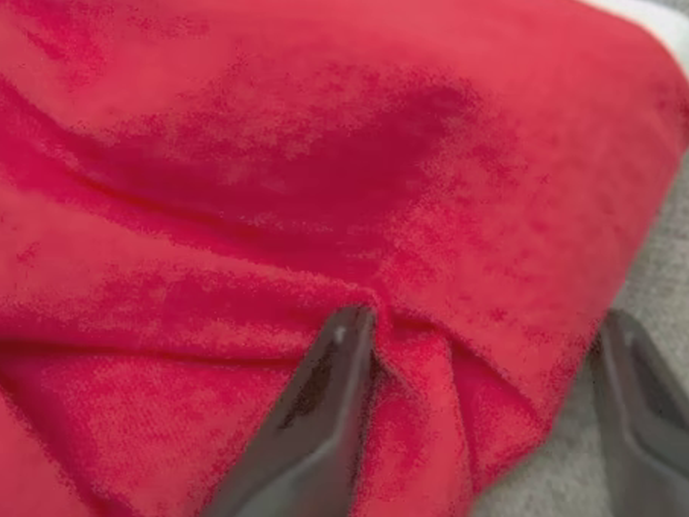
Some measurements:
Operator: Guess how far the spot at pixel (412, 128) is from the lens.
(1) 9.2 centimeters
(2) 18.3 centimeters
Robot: 1
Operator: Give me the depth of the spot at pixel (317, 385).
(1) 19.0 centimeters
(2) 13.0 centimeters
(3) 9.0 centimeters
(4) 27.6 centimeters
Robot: 3
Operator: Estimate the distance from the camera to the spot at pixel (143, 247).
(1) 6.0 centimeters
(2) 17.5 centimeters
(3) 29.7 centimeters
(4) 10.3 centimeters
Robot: 4
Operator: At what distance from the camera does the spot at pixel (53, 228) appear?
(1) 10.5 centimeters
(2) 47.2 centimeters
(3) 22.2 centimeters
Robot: 1
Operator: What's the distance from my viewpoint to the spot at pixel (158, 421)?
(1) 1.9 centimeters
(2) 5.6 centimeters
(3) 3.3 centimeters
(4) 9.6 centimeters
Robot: 4
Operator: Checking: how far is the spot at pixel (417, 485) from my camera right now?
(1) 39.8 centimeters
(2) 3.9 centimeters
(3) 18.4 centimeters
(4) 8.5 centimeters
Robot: 4
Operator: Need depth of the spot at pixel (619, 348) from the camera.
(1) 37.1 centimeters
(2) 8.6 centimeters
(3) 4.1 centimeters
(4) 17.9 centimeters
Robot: 2
